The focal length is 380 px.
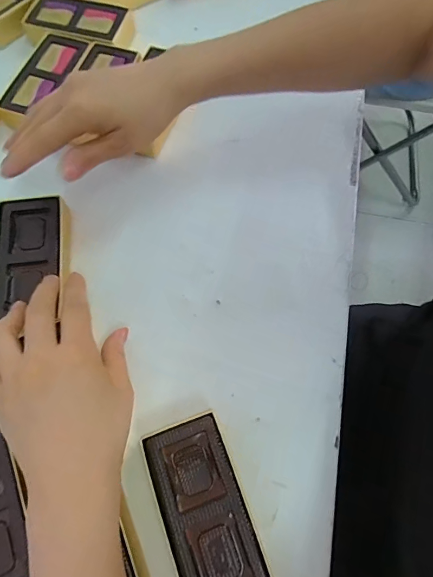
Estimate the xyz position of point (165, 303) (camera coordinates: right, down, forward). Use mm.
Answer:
(-45, 12, 330)

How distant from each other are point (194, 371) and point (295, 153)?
241 mm

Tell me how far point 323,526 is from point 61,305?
0.24 m

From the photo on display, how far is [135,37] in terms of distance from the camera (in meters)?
0.42

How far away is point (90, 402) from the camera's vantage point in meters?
0.24

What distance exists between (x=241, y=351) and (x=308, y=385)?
0.192ft

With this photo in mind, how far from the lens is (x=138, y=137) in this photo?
0.905ft

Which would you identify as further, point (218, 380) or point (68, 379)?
point (218, 380)

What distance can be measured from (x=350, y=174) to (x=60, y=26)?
0.36 meters

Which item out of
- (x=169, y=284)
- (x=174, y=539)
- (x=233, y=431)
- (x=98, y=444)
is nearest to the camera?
(x=98, y=444)

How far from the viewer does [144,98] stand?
264 millimetres

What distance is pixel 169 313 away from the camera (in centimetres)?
32.7

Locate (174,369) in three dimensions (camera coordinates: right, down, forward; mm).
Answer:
(-34, 64, 311)

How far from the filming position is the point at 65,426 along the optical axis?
228mm

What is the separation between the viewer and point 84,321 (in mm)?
261

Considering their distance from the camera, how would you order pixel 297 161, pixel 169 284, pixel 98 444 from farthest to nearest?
1. pixel 297 161
2. pixel 169 284
3. pixel 98 444

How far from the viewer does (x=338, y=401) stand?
310mm

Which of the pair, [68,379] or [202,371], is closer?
[68,379]

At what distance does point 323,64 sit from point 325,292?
18.8 cm

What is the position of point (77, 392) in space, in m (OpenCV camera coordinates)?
(-0.086, 0.064, 0.235)

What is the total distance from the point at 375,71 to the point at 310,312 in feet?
0.68

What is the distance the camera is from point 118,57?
37.9 centimetres

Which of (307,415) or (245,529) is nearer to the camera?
(245,529)
